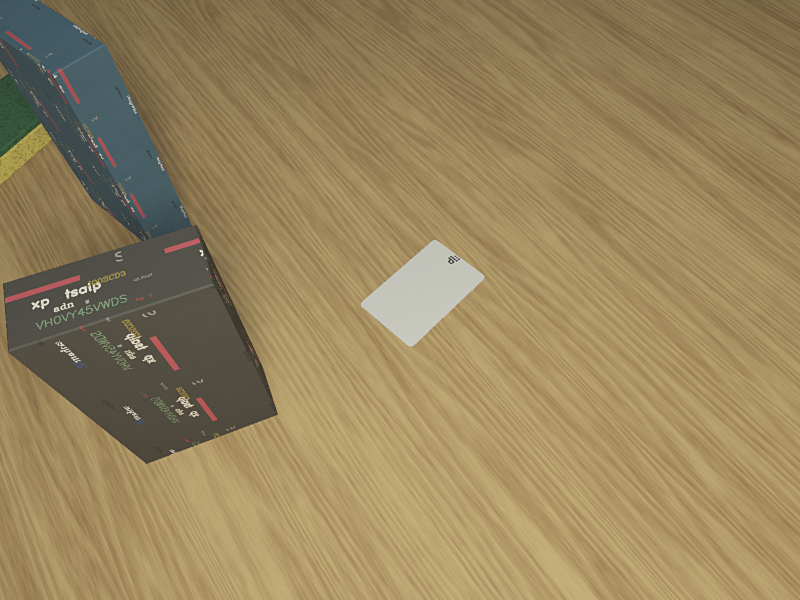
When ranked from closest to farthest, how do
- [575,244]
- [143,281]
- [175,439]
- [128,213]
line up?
1. [143,281]
2. [175,439]
3. [128,213]
4. [575,244]

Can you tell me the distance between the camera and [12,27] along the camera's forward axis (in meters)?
0.364

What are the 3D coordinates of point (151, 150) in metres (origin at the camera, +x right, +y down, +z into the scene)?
(-0.174, -0.105, 0.425)

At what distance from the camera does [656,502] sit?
1.265ft

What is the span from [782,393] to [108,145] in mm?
487

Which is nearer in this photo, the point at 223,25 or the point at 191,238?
the point at 191,238

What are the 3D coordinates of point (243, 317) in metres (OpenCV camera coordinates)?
(-0.118, 0.013, 0.459)

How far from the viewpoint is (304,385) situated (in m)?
0.429

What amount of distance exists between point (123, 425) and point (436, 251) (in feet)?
0.852

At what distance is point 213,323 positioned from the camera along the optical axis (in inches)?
11.86

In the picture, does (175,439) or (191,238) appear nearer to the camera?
(191,238)

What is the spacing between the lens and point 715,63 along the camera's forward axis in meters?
0.609

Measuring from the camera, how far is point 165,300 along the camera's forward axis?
27.3cm

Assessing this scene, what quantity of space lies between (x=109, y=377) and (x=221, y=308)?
0.069m

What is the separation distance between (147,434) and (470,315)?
0.773 feet

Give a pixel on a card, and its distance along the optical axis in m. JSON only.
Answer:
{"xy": [422, 292], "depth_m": 0.468}

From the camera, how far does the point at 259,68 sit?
0.609 m

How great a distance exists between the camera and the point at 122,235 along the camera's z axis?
500mm
